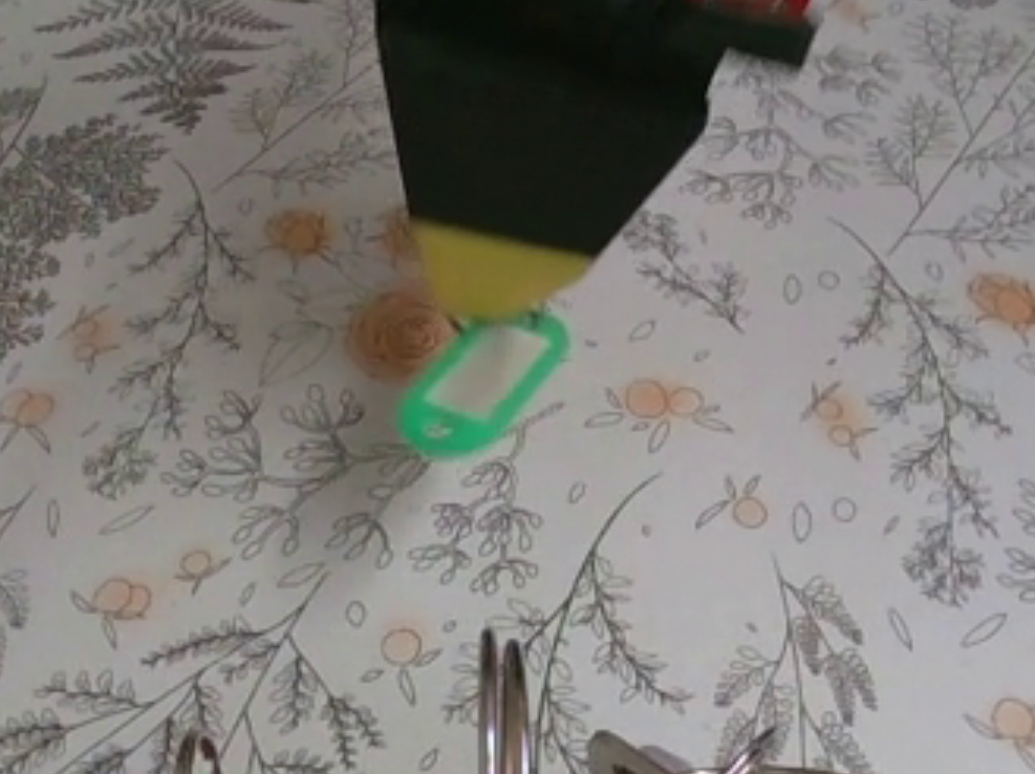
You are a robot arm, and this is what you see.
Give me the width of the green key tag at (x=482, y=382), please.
Maybe 0.020 meters.
